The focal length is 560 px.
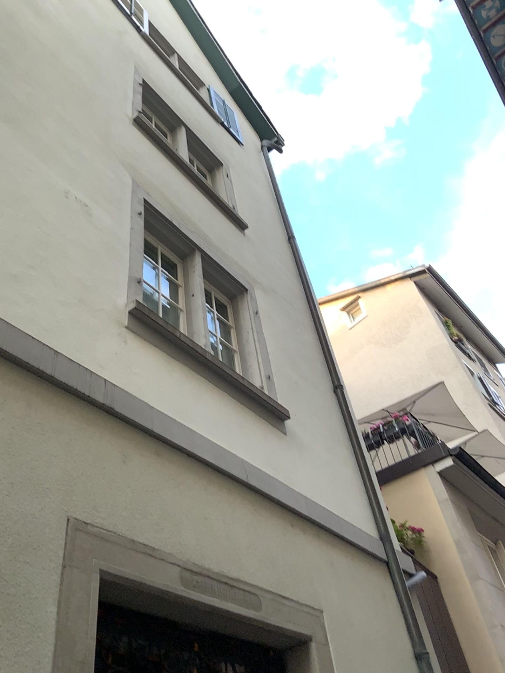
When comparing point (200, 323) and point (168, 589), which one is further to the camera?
point (200, 323)

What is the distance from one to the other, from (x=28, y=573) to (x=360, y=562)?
3.01 metres

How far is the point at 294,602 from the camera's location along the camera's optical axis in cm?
344

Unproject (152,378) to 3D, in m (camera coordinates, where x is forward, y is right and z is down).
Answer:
(3.53, -0.63, 0.27)

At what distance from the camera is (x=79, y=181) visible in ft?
13.4

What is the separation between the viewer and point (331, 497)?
499 centimetres

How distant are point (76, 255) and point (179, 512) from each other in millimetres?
1722

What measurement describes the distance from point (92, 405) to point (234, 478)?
1147 millimetres

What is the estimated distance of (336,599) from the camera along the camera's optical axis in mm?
3869

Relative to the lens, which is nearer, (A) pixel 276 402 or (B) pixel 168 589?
(B) pixel 168 589

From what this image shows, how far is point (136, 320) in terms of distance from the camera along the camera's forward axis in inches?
145

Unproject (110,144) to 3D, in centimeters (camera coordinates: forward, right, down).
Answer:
(486, -123, -164)

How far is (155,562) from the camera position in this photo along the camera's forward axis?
8.85 feet

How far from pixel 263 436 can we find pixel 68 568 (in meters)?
2.26

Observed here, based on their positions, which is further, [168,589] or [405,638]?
[405,638]

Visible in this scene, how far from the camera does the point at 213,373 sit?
165 inches

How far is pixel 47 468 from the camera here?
2461 millimetres

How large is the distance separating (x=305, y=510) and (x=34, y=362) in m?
2.29

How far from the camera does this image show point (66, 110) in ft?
14.7

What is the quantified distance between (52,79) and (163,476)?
3.44 meters

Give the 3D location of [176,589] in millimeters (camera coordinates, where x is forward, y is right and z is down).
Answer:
(2717, -372, 1224)
